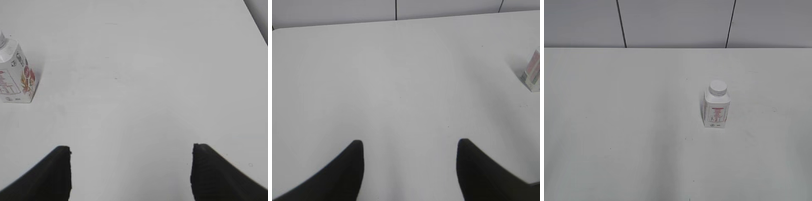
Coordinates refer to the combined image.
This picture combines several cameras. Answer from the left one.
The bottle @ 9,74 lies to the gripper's left.
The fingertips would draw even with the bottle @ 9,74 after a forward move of eleven inches.
